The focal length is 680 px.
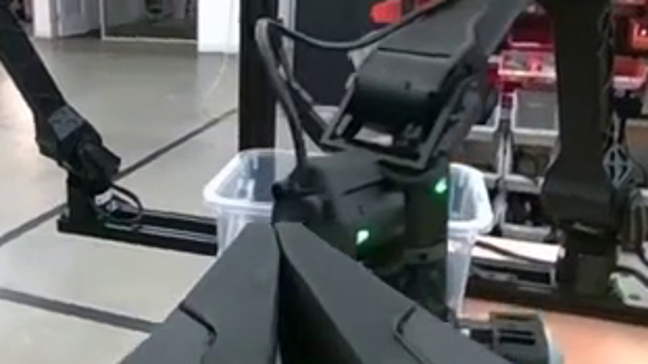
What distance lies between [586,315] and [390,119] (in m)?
0.439

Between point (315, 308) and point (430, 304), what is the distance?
0.410 m

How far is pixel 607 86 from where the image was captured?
25.83 inches

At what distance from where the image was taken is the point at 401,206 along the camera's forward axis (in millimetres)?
437

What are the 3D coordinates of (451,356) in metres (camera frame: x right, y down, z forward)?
(0.011, 0.016, 0.066)

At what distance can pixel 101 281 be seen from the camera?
250.5cm

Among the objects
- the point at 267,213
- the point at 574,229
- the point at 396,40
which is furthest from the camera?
the point at 574,229

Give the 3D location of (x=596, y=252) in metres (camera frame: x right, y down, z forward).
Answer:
(0.281, 0.073, 0.773)

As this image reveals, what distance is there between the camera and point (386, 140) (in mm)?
449

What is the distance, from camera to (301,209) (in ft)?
1.380

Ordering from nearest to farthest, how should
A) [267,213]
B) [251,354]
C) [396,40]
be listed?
[251,354] < [396,40] < [267,213]

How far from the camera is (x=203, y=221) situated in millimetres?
887

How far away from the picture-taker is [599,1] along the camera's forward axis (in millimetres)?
594

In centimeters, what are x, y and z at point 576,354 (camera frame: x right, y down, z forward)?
(23.3, 16.2, 70.0)

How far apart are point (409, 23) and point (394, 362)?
455 millimetres

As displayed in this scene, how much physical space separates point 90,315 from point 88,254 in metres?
0.513

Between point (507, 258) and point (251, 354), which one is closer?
point (251, 354)

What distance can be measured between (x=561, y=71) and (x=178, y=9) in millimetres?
5109

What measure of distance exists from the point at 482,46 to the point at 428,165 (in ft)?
0.327

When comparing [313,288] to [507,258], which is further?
[507,258]

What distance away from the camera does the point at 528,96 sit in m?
2.405

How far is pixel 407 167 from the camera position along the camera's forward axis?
43.4 centimetres

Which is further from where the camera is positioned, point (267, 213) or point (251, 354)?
point (267, 213)
